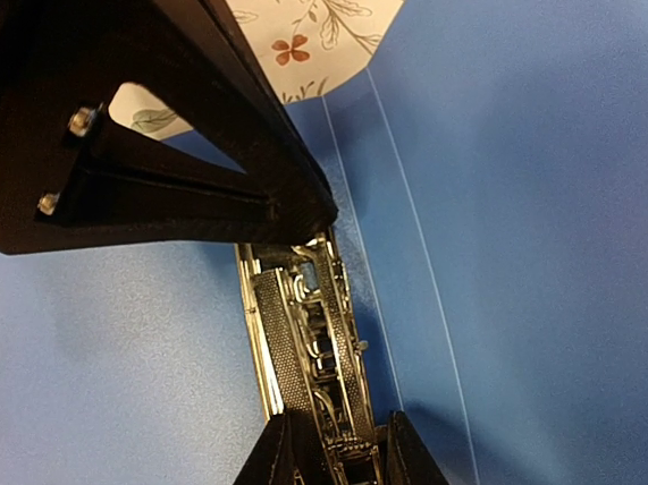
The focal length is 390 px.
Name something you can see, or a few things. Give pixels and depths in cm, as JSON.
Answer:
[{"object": "metal clip", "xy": [310, 335], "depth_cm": 9.8}]

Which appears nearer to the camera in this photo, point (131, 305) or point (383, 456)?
point (383, 456)

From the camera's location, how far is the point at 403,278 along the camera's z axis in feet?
0.334

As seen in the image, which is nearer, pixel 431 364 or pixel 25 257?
pixel 431 364

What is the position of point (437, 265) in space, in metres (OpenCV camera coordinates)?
(0.029, 0.006, 0.097)

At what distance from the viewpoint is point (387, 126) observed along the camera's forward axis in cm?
11.2

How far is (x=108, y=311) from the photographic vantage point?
113 mm

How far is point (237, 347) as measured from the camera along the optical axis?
0.107 m

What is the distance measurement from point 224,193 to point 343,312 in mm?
42

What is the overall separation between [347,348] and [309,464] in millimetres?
34

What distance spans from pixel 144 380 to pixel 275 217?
6.9 centimetres

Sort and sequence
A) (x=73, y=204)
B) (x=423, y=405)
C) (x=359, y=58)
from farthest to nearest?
1. (x=359, y=58)
2. (x=423, y=405)
3. (x=73, y=204)

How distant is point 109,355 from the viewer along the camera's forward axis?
11.1 cm

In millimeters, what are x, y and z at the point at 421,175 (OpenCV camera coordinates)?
(27, -18, 103)

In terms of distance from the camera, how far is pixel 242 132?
6.5 centimetres

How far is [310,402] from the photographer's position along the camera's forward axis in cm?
9.4

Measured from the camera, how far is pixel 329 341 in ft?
0.323

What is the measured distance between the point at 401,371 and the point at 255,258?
0.161 feet
